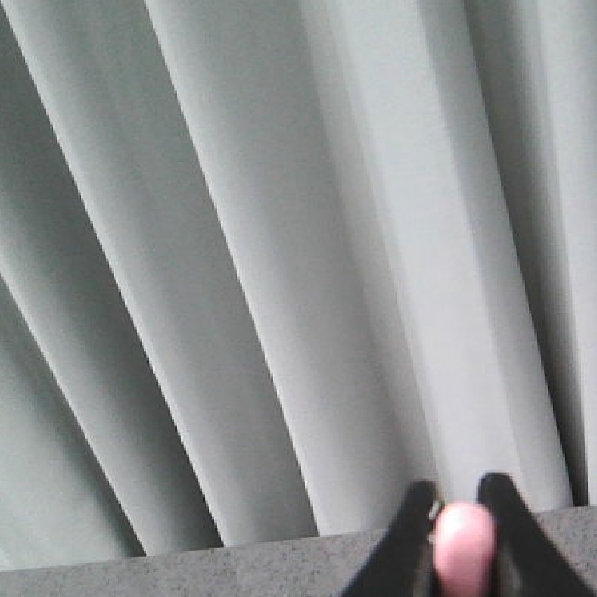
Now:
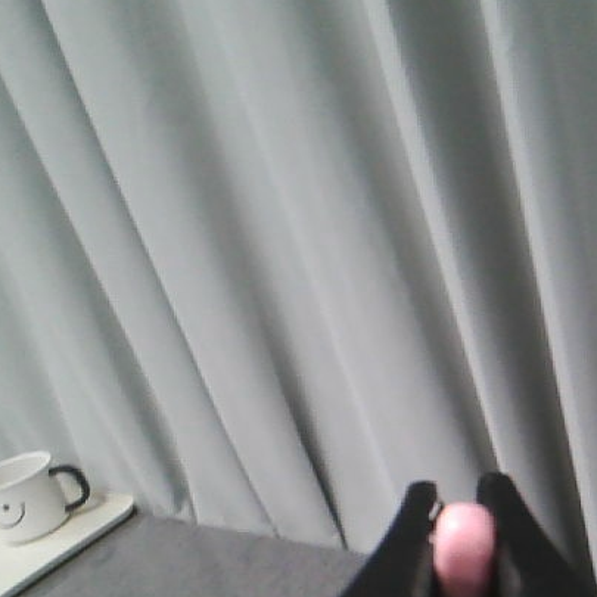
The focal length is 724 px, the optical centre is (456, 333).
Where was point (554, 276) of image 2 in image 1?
[77, 156]
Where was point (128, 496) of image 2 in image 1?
out of view
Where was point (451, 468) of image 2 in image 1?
[23, 427]
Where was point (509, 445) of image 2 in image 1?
[82, 382]
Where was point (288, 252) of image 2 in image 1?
out of view
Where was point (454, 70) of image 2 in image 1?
out of view
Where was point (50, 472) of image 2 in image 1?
out of view
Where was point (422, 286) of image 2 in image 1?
out of view
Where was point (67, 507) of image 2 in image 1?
out of view
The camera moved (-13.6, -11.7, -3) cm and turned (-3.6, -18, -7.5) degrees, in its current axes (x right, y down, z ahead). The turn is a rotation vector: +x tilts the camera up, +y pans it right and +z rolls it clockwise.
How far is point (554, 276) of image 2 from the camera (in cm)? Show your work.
In image 1: (77, 156)
Lens distortion: small
With the camera's turn undone = (77, 156) rotated by (3.6, 18, 7.5) degrees = (355, 97)
Parallax in x = 355 - 554 = -199 px
Pixels from centre = 355 - 456 = -101 px
Depth = (focal length * move right - pixels from centre * move ahead) / parallax = (724 * (-13.6) - (-101) * (-3)) / (-199) = (-9846.4 - 303) / (-199) = -10149.4 / (-199) = 51.0 cm
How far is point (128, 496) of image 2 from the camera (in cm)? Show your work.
In image 1: out of view, so can't triangulate
Depth: about 94.0 cm
